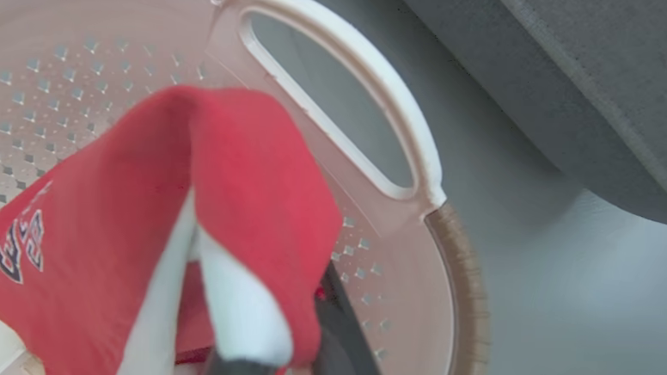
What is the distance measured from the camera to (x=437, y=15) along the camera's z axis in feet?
1.033

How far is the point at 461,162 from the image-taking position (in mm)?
373

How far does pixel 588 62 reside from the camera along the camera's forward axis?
25.0 centimetres

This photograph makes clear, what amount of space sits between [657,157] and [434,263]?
18.1 centimetres

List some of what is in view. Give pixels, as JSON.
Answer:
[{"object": "red clothing", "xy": [112, 248]}]

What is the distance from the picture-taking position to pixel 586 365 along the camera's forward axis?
0.362 metres

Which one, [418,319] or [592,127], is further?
[592,127]

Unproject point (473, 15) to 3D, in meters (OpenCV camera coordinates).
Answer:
(0.090, -0.112, 0.288)

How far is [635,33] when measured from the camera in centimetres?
22.5

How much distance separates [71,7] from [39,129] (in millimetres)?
80

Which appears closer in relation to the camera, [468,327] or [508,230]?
[468,327]

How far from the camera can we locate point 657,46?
0.728ft

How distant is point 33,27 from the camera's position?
0.557 ft

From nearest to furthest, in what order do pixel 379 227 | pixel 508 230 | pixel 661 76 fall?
1. pixel 379 227
2. pixel 661 76
3. pixel 508 230

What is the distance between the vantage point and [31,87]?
0.193 metres

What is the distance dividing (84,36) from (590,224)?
428 mm

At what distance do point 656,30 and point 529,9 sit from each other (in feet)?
0.207

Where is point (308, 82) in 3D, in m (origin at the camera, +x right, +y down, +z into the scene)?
(-0.021, -0.087, 0.352)
